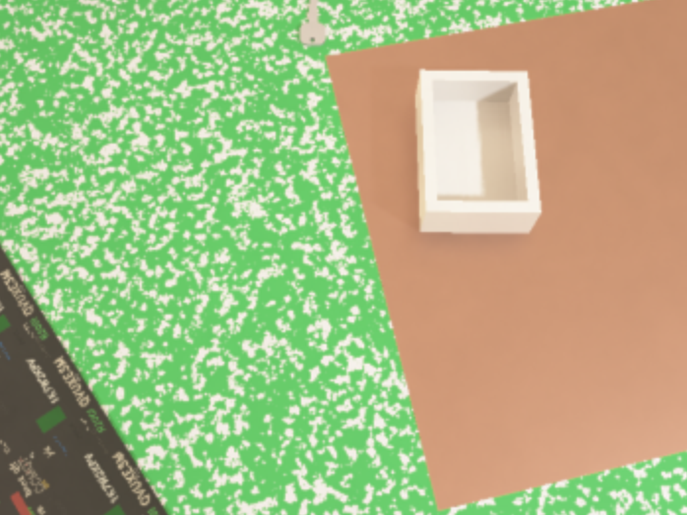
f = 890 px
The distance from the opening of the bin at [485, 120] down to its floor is 2.9 cm.
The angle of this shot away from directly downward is 19 deg.
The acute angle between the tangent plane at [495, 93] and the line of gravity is 2 deg.
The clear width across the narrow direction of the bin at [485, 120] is 5.9 cm.
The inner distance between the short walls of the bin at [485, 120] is 9.0 cm.
